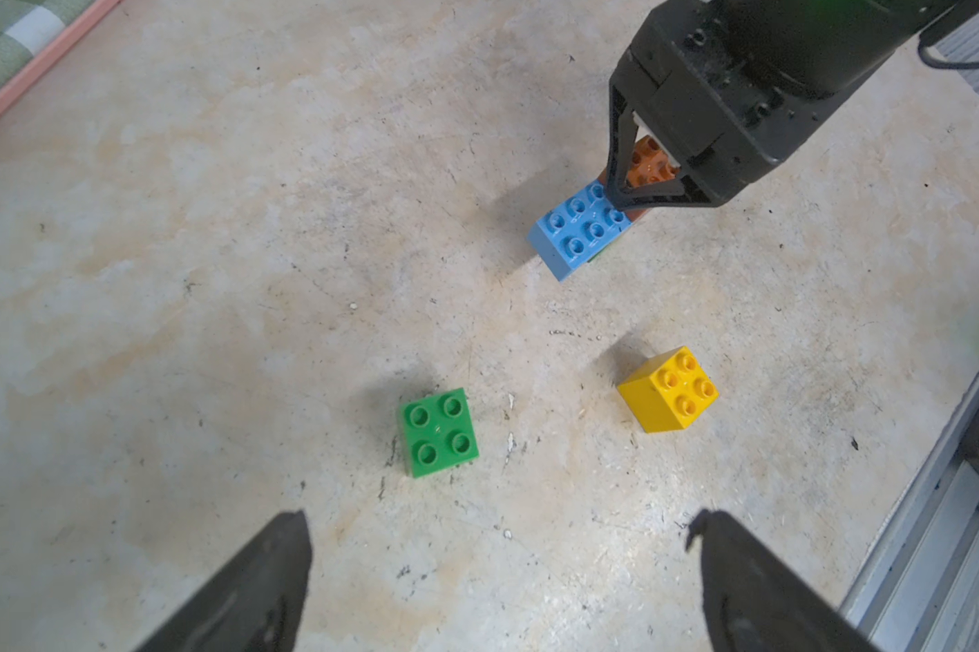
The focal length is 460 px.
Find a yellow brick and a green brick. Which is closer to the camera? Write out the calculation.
Yellow brick: pixel (669, 391), depth ≈ 25.2 cm
Green brick: pixel (434, 420), depth ≈ 21.6 cm
Depths: 21.6 < 25.2
Closer: green brick
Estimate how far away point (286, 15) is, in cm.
31.5
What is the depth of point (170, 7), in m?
0.295
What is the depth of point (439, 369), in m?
0.261
